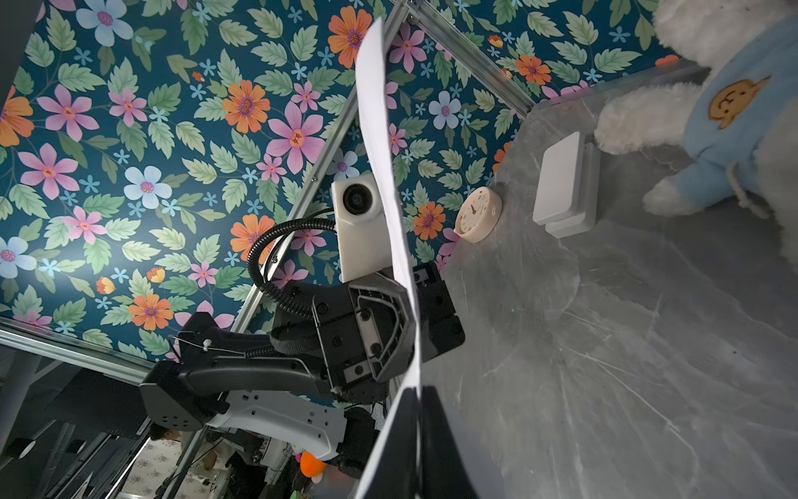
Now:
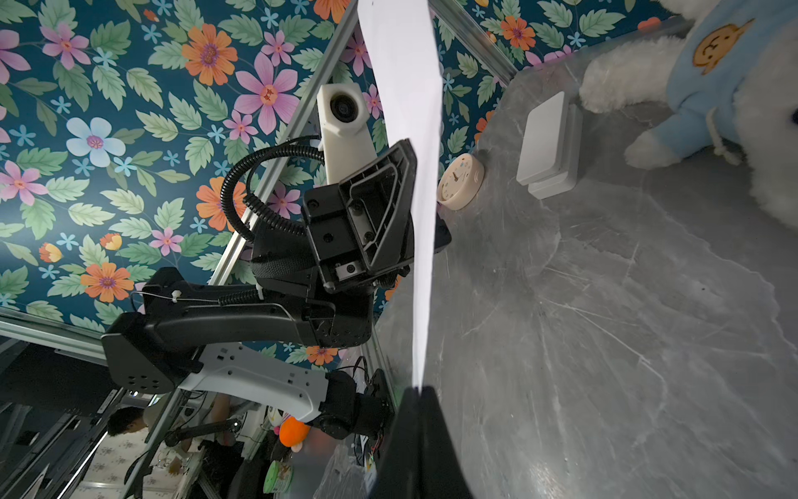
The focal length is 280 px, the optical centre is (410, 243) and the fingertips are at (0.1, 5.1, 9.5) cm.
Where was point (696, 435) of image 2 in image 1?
out of view
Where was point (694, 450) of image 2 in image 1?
out of view
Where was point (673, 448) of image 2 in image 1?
out of view
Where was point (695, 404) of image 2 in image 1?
[731, 484]
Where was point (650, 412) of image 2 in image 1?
[681, 487]
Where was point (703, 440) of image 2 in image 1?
out of view
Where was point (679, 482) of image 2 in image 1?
out of view
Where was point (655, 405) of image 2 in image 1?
[685, 480]
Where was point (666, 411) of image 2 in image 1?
[698, 489]
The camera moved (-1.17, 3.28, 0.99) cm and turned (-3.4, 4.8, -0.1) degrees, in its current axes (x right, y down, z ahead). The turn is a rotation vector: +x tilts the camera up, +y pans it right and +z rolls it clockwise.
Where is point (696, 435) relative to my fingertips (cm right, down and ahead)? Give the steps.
In image 1: out of view, so can't triangulate
Depth ≈ 21.6 cm
Right of the camera ≈ 22.1 cm
Down from the camera ≈ 14.0 cm
From the fingertips = (right, down, depth) − fingertips = (22.1, 14.0, 21.6) − (0.1, 5.1, 9.5) = (22.0, 8.9, 12.1) cm
If I closed now, would that point be between the fingertips? no
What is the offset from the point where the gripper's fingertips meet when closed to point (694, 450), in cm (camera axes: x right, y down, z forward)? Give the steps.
In image 1: out of view, so can't triangulate
Depth ≈ 21.3 cm
Right of the camera ≈ 21.6 cm
Down from the camera ≈ 14.8 cm
From the fingertips = (right, down, depth) − fingertips = (21.6, 14.8, 21.3) − (0.1, 5.1, 9.5) = (21.5, 9.7, 11.8) cm
If I closed now, would that point be between the fingertips? no
